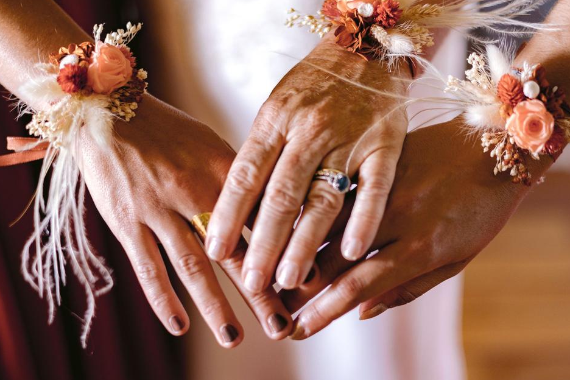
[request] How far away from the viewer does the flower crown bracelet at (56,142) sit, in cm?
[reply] 53 centimeters
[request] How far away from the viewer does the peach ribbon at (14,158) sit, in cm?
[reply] 56 centimeters
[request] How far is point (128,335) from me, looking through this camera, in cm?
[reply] 75 centimeters
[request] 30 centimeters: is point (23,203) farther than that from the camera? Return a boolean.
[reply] true
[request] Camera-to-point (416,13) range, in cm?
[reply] 57 centimeters
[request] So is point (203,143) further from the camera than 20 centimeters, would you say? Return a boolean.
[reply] true
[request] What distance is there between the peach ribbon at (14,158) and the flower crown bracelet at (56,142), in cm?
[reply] 4 centimeters
